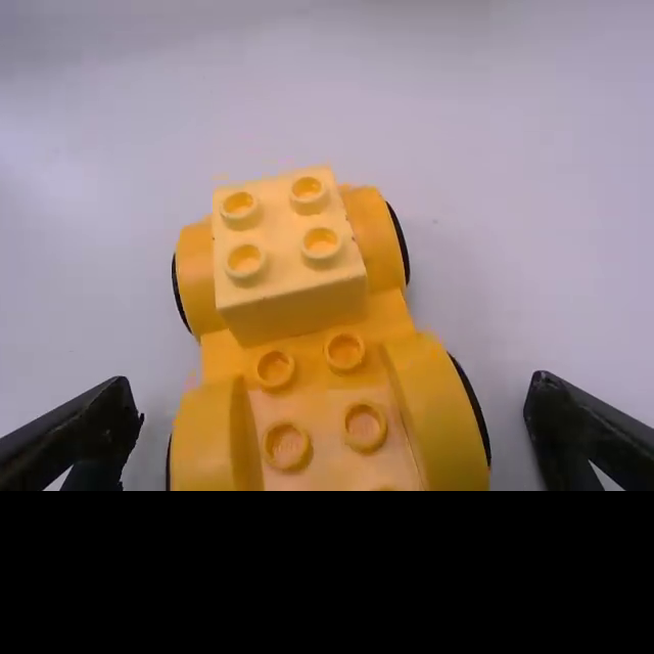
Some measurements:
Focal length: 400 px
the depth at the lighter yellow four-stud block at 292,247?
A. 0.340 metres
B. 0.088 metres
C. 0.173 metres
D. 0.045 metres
B.
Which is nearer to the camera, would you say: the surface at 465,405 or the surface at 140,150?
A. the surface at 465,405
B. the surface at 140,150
A.
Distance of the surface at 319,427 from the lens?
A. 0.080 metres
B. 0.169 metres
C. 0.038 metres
A.
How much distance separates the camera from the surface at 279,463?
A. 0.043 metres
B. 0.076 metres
B.
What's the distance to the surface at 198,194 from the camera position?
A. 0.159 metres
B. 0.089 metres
A.
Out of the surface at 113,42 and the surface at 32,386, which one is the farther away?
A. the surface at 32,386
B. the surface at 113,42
B.
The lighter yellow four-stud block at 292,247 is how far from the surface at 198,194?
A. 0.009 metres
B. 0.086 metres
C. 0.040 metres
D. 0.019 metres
B.
